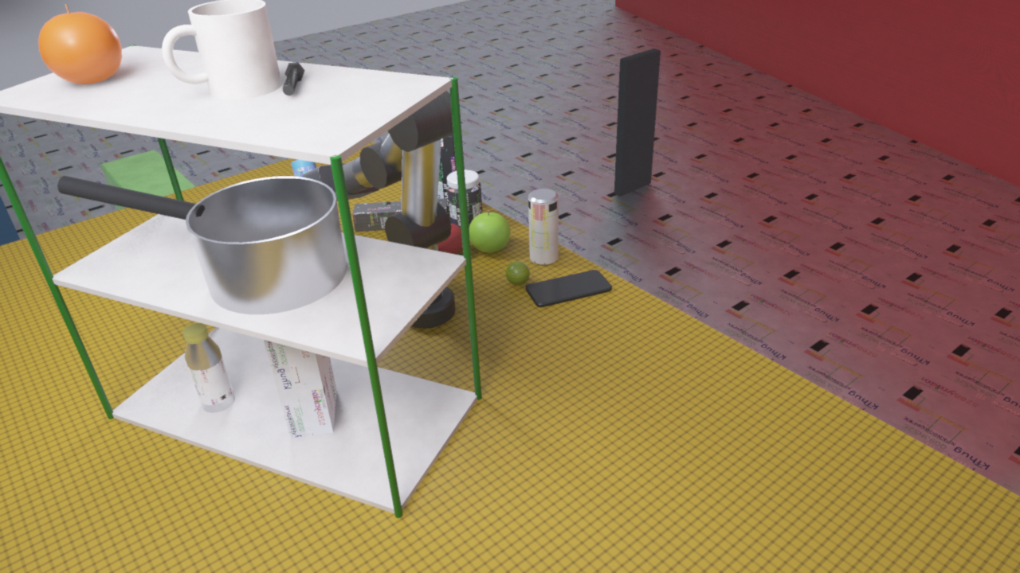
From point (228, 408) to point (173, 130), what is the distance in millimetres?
481

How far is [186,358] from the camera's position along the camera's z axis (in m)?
1.010

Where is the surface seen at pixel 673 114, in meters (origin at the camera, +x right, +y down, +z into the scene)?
(0.875, -0.917, 3.979)

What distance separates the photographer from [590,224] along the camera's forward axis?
300.0cm

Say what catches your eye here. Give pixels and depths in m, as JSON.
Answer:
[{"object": "bolt", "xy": [292, 77], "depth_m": 0.794}, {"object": "phone", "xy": [568, 288], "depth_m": 1.288}]

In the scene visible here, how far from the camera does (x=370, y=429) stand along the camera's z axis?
39.97 inches

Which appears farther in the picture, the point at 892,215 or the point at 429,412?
the point at 892,215

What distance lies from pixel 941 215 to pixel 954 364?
3.281 feet

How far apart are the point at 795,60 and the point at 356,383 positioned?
3.909m

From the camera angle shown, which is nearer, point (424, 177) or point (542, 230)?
point (424, 177)

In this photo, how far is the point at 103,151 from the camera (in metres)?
3.842

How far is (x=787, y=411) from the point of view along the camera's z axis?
1.025m

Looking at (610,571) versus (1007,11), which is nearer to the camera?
(610,571)

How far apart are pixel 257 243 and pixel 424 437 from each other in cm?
35.5

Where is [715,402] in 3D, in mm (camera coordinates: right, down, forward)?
(288, 163, 1047)

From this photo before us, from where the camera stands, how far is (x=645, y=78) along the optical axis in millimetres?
2977

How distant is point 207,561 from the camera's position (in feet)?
2.806

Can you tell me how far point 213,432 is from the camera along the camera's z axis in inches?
40.21
